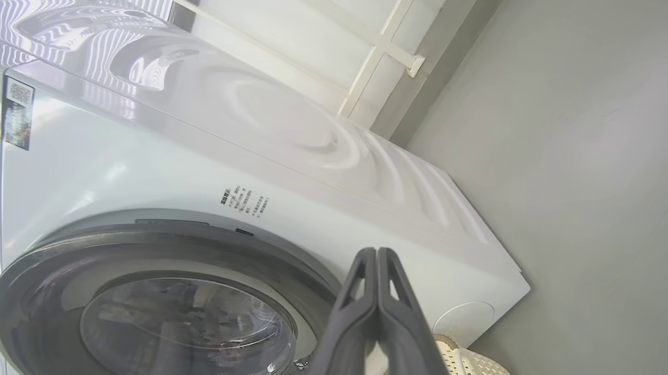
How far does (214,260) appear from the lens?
38.2cm

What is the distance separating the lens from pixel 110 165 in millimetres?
356

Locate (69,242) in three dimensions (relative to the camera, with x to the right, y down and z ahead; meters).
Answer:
(-0.271, 0.058, 0.351)

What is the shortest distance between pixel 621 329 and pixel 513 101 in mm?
576

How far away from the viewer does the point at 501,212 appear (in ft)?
2.200

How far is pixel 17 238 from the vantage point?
387mm

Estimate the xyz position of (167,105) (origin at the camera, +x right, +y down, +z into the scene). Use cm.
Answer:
(-18.9, -9.2, 40.6)

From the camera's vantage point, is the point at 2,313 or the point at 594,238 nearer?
the point at 2,313

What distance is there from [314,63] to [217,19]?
1.132 ft

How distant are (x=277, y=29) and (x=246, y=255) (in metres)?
1.078

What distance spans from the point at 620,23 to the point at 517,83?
0.766 ft

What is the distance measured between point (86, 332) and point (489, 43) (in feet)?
3.849

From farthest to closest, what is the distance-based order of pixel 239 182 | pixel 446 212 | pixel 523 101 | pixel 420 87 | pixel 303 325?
1. pixel 420 87
2. pixel 523 101
3. pixel 446 212
4. pixel 303 325
5. pixel 239 182

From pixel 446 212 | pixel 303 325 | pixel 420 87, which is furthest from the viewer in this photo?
pixel 420 87

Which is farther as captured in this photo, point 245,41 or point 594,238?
point 245,41

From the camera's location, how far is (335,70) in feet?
4.321

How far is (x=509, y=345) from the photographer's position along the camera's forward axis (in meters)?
0.512

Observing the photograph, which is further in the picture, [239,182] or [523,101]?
[523,101]

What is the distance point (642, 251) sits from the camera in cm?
39.8

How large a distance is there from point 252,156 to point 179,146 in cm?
7.9

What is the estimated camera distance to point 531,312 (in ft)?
1.654

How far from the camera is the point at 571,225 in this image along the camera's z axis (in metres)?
0.510

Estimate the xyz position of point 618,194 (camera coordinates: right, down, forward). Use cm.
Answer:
(43.5, 0.7, 46.4)
